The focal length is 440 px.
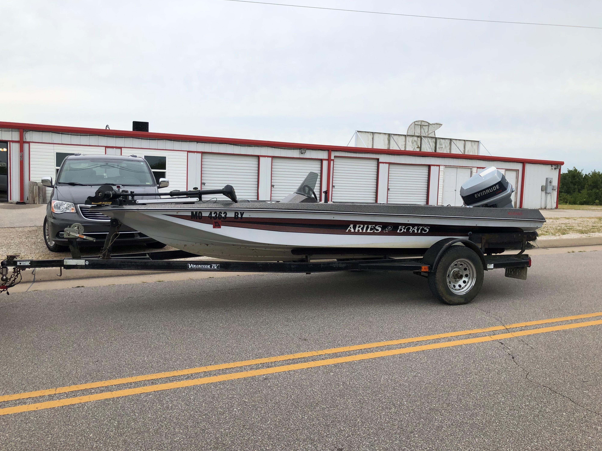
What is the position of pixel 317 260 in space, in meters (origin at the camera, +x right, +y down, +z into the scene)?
(0.22, 0.46, 5.87)

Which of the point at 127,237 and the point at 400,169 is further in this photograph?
the point at 400,169

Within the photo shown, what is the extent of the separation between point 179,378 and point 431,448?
197 cm

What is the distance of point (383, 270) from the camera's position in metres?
5.66

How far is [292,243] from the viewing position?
5238 mm

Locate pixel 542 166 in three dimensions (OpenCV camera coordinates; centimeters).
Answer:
(1396, -342, 2560)

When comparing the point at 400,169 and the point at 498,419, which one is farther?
the point at 400,169

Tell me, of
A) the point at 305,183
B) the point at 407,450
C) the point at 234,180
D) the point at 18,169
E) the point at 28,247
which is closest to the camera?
the point at 407,450

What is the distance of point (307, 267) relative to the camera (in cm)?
537

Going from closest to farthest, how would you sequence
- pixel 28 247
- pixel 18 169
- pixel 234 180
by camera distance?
pixel 28 247 → pixel 18 169 → pixel 234 180

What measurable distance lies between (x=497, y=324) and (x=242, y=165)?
16670 mm

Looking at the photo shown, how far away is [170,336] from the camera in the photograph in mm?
4476

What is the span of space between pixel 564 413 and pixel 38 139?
1941cm

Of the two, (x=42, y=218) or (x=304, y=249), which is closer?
(x=304, y=249)

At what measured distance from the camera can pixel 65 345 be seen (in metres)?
4.19

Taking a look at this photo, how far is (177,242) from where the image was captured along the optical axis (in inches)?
203

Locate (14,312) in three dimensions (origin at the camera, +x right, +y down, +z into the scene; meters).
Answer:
(-3.34, 1.02, 5.16)

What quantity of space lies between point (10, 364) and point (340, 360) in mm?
2816

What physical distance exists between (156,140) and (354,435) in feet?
59.0

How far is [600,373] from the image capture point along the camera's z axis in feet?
12.4

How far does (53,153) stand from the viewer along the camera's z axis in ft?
58.0

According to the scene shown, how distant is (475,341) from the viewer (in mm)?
4468

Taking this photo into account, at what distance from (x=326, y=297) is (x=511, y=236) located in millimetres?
2773
